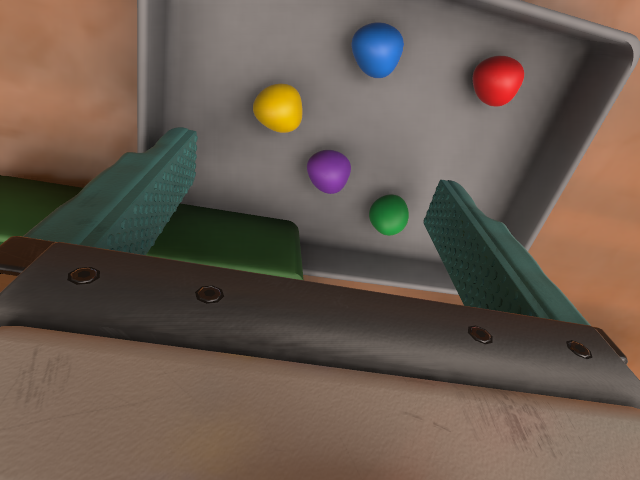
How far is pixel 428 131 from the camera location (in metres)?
0.205

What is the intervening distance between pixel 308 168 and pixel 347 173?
19 mm

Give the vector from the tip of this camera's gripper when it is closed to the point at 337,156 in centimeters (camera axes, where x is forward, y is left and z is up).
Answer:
(1.0, -1.0, 1.3)

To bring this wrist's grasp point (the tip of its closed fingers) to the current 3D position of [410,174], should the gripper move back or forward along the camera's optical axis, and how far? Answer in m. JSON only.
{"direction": "forward", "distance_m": 0.033}

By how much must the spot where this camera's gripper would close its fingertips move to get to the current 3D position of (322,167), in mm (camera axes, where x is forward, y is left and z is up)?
(7, -2, 7)

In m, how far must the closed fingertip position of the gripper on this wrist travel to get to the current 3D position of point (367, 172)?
0.041

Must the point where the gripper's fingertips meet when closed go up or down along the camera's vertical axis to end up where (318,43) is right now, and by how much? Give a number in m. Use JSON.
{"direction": "up", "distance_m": 0.061}

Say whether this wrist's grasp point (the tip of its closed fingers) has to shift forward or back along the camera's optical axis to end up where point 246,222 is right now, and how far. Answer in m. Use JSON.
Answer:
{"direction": "forward", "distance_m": 0.028}

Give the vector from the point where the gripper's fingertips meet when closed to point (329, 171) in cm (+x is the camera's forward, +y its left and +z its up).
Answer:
(0.6, -0.6, 0.5)

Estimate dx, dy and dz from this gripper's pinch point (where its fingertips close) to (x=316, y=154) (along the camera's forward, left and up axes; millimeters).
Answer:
(12, 1, 14)

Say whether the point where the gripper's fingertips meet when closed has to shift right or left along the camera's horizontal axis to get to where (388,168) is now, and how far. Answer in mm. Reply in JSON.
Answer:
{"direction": "right", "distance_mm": 38}

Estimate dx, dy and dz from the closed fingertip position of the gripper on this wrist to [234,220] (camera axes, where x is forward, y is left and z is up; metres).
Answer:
(0.027, 0.045, -0.018)

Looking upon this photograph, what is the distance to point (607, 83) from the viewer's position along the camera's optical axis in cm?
17.6

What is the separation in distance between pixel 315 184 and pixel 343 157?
0.063ft

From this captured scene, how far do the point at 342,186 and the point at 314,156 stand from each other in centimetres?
2.0

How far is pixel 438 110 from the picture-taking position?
0.200m

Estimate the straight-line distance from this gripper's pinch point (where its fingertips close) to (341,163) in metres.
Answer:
0.017

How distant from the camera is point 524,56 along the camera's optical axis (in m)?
0.190

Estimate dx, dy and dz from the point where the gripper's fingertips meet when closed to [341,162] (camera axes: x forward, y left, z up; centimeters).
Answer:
(0.9, -1.2, 1.0)

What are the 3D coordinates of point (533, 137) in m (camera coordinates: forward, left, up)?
(0.212, -0.114, 0.055)
